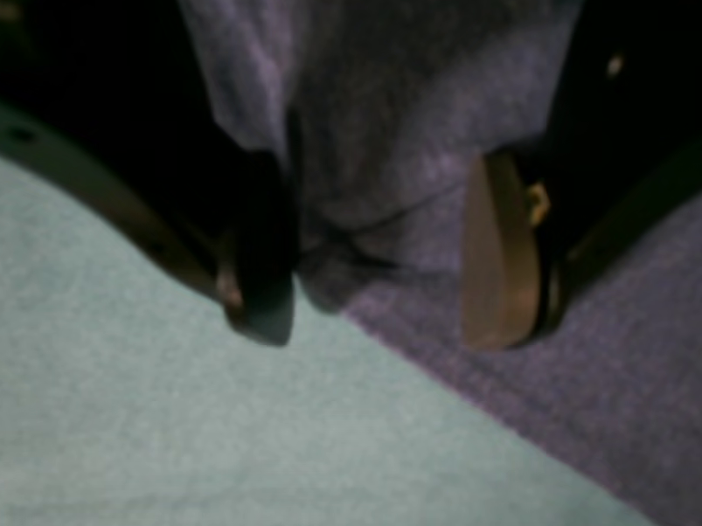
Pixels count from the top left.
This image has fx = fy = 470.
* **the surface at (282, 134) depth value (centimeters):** 11
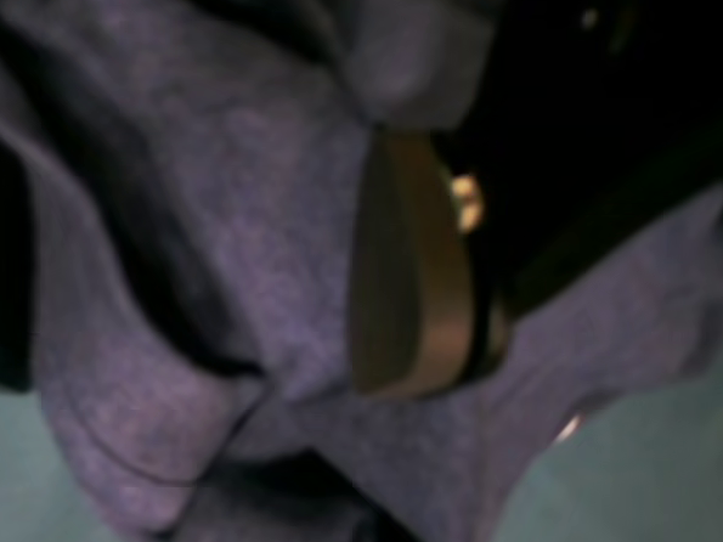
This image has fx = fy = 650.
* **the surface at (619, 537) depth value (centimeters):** 24
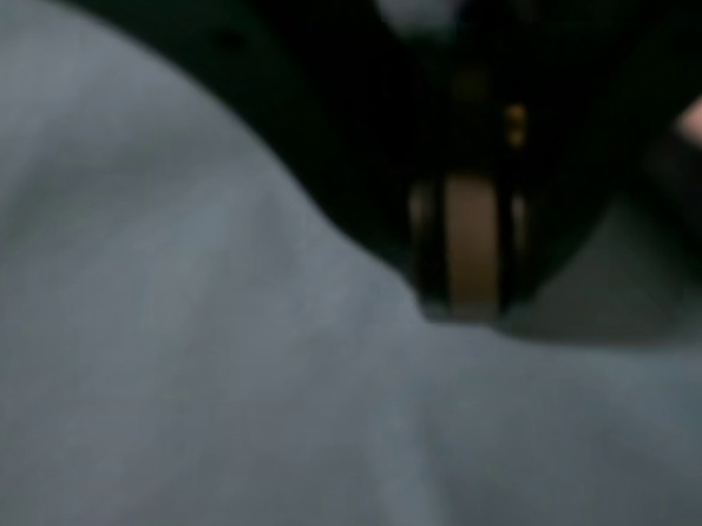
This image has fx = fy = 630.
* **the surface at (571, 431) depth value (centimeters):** 11
